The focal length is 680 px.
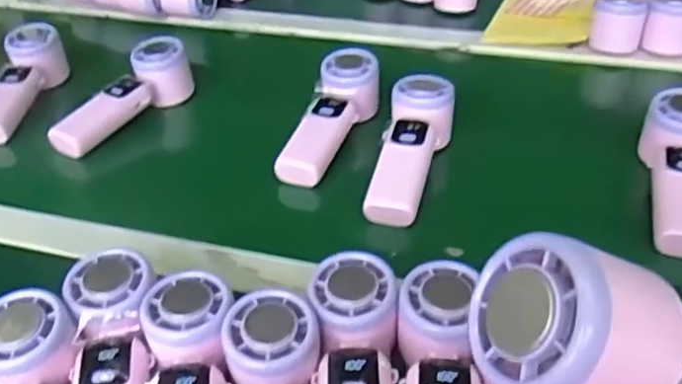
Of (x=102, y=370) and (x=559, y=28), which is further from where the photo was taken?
(x=559, y=28)

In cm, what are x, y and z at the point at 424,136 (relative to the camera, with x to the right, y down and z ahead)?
(7.2, -4.8, 59.1)

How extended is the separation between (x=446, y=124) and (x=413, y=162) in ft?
0.219

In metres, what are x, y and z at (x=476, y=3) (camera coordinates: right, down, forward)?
(0.182, -0.253, 0.918)

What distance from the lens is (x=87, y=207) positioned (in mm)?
1090

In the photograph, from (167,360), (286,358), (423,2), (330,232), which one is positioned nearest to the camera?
(286,358)

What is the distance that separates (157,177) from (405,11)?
1.797 feet

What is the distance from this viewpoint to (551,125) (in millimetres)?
846

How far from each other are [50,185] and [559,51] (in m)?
0.738

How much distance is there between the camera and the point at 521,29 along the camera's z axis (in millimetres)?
851

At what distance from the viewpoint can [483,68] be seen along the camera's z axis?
870 millimetres

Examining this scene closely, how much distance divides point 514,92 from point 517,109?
2.1 centimetres

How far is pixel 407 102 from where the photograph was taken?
0.626 meters

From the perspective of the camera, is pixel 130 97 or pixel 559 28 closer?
pixel 130 97

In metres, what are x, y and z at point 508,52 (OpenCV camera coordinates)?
(0.198, -0.164, 0.808)

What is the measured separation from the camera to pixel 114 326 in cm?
41.9

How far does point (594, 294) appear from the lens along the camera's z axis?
21.3 cm

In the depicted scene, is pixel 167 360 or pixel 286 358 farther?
pixel 167 360

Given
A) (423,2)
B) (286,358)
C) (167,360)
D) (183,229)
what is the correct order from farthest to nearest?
(183,229), (423,2), (167,360), (286,358)

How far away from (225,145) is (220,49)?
0.180 m

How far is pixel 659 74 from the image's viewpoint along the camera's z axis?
2.591ft

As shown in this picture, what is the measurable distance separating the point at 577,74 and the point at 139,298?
60.2cm

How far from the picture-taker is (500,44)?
812 mm
